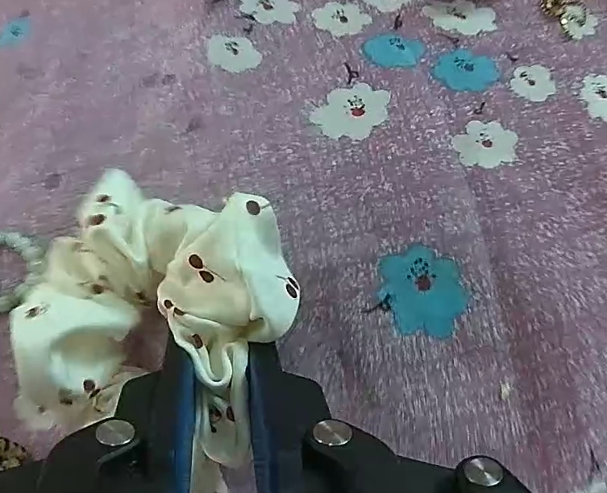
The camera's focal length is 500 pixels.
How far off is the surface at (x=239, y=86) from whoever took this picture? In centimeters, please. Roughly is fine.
18cm
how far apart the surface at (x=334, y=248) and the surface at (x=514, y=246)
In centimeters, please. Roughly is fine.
6cm
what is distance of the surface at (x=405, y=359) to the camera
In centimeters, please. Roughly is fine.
14cm
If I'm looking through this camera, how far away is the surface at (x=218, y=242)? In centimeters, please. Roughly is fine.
11cm
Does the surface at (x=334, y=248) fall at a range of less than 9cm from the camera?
no
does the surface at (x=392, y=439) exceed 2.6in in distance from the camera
yes
